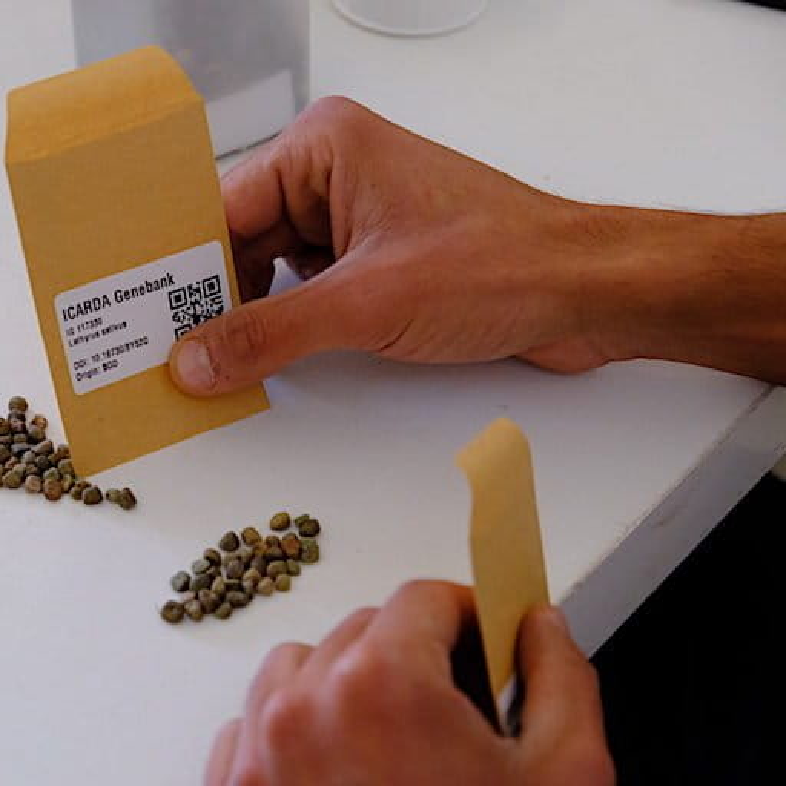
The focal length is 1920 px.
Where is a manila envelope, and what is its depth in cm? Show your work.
Position in the image: (122, 249)
Endpoints: (103, 62), (140, 455)
Size in pixels = √((140 − 103)² + (455 − 62)²) = 395 px
Actual size ≈ 11.5 cm
Depth = focal length × actual size / size in pixels = 1920 × 11.5 / 395 = 55.9 cm
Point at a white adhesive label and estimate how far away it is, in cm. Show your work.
Position in the image: (138, 315)
Endpoints: (66, 358), (224, 263)
Size in pixels = √((224 − 66)² + (358 − 263)²) = 184 px
Actual size ≈ 5.5 cm
Depth = focal length × actual size / size in pixels = 1920 × 5.5 / 184 = 57.4 cm
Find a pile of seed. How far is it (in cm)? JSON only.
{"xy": [26, 459], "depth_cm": 58.3}
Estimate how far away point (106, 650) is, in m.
0.536
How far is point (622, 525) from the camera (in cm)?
55.4
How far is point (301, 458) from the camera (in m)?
0.581
